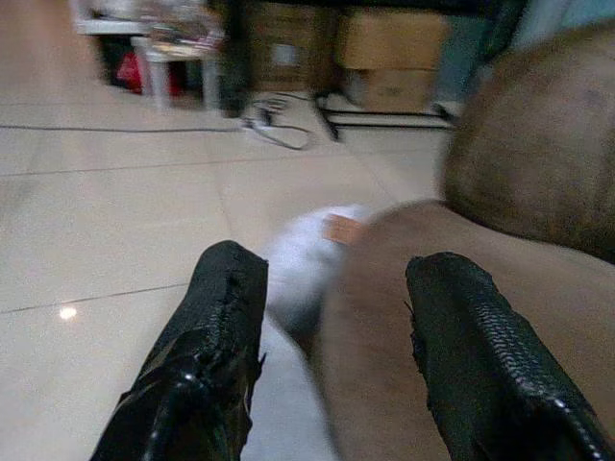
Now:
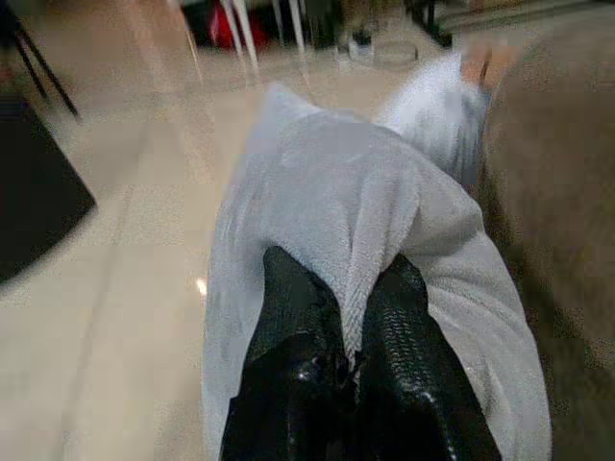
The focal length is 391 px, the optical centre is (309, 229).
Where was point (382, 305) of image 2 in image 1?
on the gripper
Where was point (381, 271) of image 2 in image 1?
on the gripper
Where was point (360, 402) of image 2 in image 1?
on the gripper
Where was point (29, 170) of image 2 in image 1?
out of view
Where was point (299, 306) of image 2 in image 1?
on the gripper
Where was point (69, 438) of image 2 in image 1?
out of view
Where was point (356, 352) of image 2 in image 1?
on the gripper
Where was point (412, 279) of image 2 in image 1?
on the gripper
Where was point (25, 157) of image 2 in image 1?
out of view
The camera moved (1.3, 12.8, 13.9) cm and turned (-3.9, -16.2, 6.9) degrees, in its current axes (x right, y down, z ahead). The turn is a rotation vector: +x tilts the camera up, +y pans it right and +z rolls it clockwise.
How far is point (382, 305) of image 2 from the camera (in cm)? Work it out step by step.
In image 1: it moves with the camera, so can't triangulate
Estimated depth ≈ 6.5 cm
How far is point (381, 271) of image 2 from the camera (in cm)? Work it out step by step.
In image 1: it moves with the camera, so can't triangulate
Estimated depth ≈ 7.1 cm
